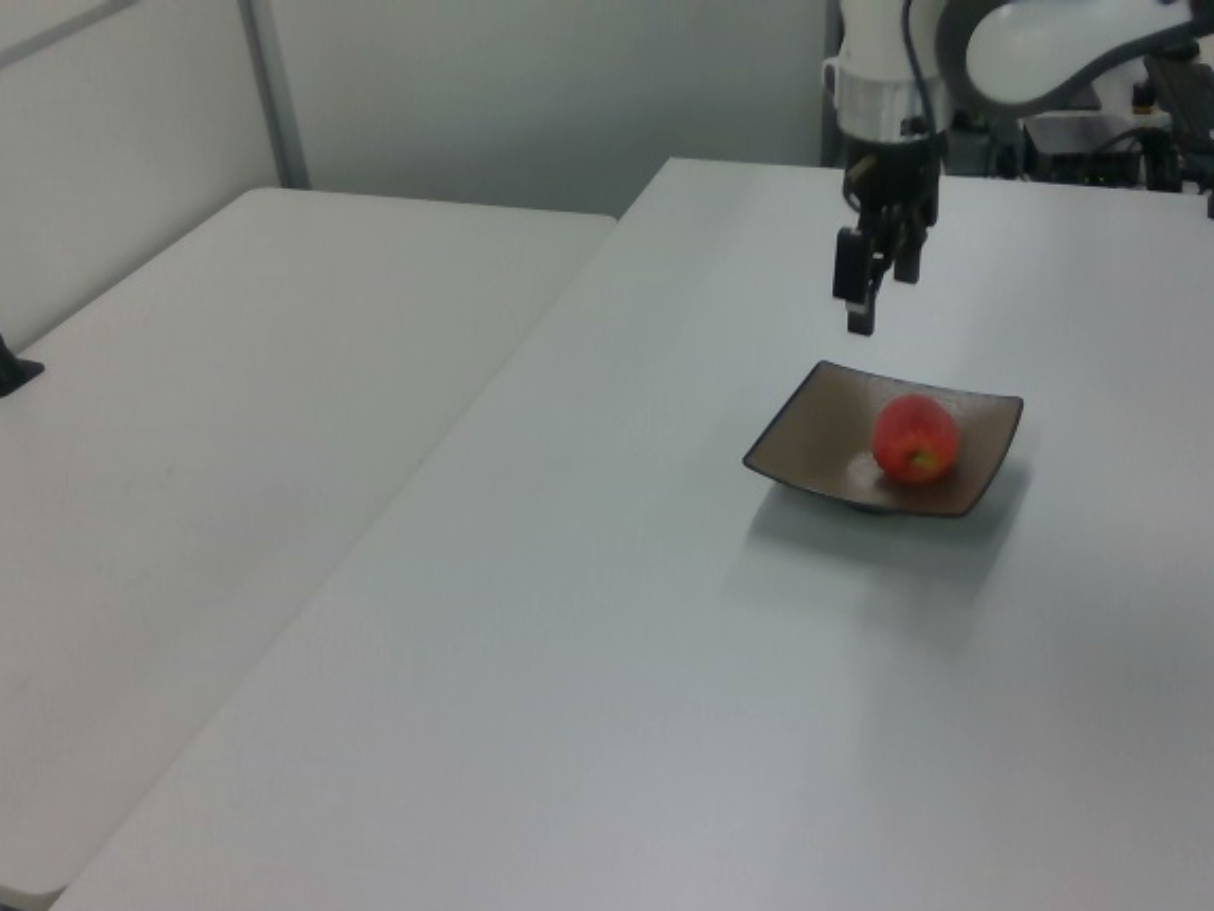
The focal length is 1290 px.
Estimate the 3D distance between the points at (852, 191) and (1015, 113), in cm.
18.4
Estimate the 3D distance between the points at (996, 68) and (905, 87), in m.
0.122
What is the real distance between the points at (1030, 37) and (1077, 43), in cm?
3.0
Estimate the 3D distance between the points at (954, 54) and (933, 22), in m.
0.087
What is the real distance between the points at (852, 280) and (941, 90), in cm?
16.7
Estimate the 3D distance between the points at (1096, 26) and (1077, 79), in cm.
3.5
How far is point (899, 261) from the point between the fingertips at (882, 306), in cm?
4.8
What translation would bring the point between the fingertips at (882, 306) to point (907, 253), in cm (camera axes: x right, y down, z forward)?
2.4, -4.7, 0.7
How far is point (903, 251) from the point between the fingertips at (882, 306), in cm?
5.4
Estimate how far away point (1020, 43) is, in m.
0.815
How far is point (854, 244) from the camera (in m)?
1.013
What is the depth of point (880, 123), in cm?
96.6
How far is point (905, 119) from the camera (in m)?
0.960
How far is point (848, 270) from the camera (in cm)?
102.6
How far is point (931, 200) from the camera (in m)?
1.098
